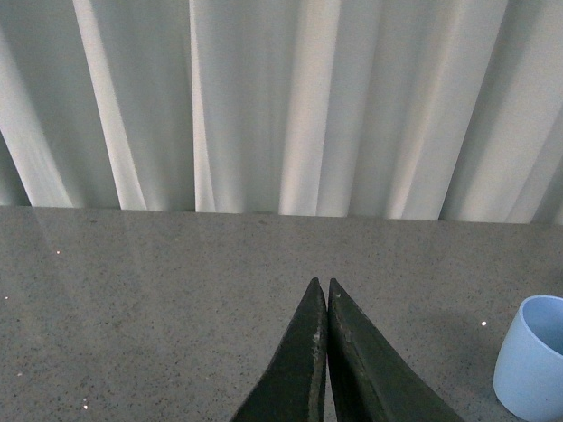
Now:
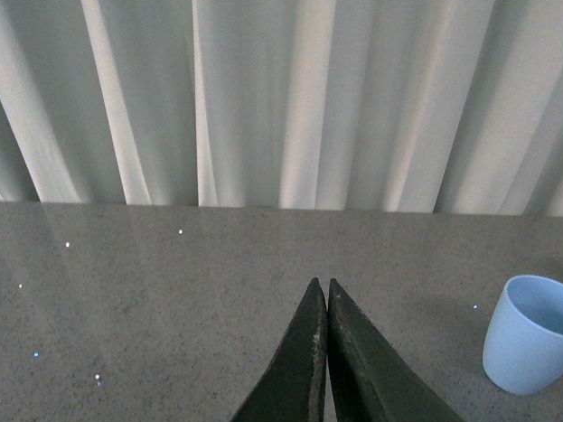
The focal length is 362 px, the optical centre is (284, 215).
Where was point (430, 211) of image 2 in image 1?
[435, 219]
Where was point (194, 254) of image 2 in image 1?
[190, 263]
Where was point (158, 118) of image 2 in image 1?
[154, 121]
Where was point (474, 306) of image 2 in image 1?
[483, 323]
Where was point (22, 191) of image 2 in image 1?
[11, 195]
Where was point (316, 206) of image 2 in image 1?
[318, 213]
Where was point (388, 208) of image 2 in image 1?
[392, 215]
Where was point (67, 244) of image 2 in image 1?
[57, 252]
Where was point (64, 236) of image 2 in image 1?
[55, 243]
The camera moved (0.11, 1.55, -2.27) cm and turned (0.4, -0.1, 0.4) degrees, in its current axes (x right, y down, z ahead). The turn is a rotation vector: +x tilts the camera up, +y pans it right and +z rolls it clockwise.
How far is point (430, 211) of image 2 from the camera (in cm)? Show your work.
Same point in image 1: (435, 219)
Lens distortion: small
Corrected for the turn = (435, 219) rotated by (-0.4, 0.1, -0.4) degrees = (436, 220)
Parallax in y = 220 - 211 = 9 px, too small to triangulate
Depth ≈ 66.2 cm
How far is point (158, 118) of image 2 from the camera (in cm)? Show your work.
Same point in image 1: (154, 121)
Lens distortion: small
Corrected for the turn = (154, 121) rotated by (-0.4, 0.1, -0.4) degrees = (154, 125)
Parallax in y = 125 - 118 = 7 px, too small to triangulate
Depth ≈ 57.5 cm
